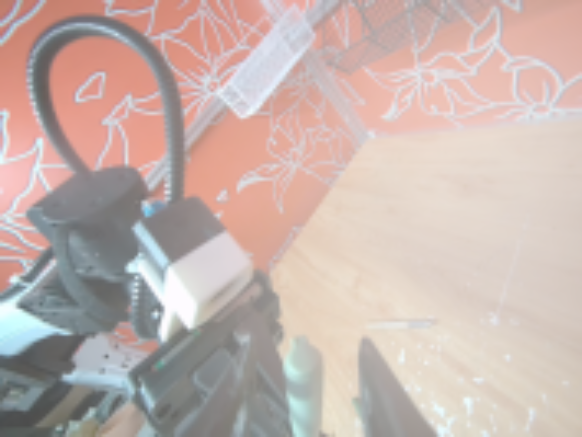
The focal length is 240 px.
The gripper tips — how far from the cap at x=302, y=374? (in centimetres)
1.7 centimeters
